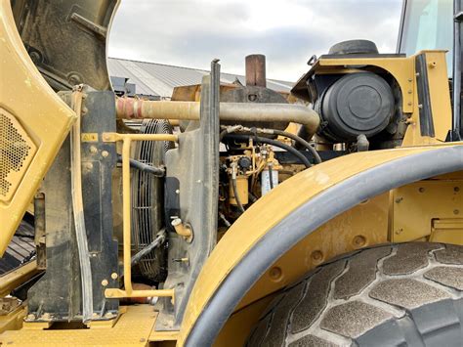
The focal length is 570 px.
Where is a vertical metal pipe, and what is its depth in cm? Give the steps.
Position in the image: (126, 215)
Edge pixels: (124, 137), (128, 295)
Size in pixels = √((128 - 124)² + (295 - 137)²) = 158 px
Physical size ≈ 73.0 cm
Distance = focal length × physical size / size in pixels = 570 × 73.0 / 158 = 263.4 cm
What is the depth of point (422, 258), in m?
2.39
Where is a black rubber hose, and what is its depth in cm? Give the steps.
Position in the image: (273, 144)
Edge pixels: (227, 135), (310, 162)
Size in pixels = √((310 - 227)² + (162 - 135)²) = 87 px
Physical size ≈ 50.7 cm
Distance = focal length × physical size / size in pixels = 570 × 50.7 / 87 = 332.2 cm
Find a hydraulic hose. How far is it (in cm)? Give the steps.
Position in the image: (280, 134)
Edge pixels: (228, 127), (320, 157)
Size in pixels = √((320 - 228)² + (157 - 127)²) = 97 px
Physical size ≈ 56.8 cm
Distance = focal length × physical size / size in pixels = 570 × 56.8 / 97 = 333.8 cm
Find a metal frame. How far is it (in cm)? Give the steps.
Position in the image: (128, 215)
Edge pixels: (130, 135), (132, 295)
Size in pixels = √((132 - 130)² + (295 - 135)²) = 160 px
Physical size ≈ 75.9 cm
Distance = focal length × physical size / size in pixels = 570 × 75.9 / 160 = 270.4 cm
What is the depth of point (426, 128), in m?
3.23
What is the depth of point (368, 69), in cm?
347.4
